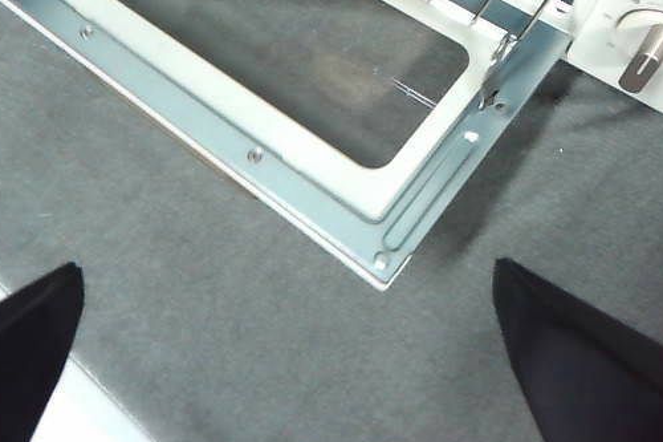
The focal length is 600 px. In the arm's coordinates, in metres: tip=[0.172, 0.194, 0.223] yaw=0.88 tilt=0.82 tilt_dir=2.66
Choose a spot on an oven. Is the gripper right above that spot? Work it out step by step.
Oven: at (346, 85)
Where the gripper would land: (371, 358)
Gap right in the image ~ -0.007 m
Gap up in the image ~ 0.153 m
Image right, in the arm's axes = (cos(yaw), sin(yaw)) = (cos(0.88), sin(0.88)) = (0.637, 0.771)
Image up, in the arm's axes = (-sin(yaw), cos(yaw)) = (-0.771, 0.637)
Move = gap right * image right + gap up * image up = -0.007 * (0.637, 0.771) + 0.153 * (-0.771, 0.637) = (-0.122, 0.092) m
Goal = tip + move = (0.172, 0.194) + (-0.122, 0.092) = (0.050, 0.286) m
Length of the move = sqrt((-0.122)**2 + 0.092**2) = 0.153 m
Lined up (within 0.02 m)? 0.153 >= 0.02, so no
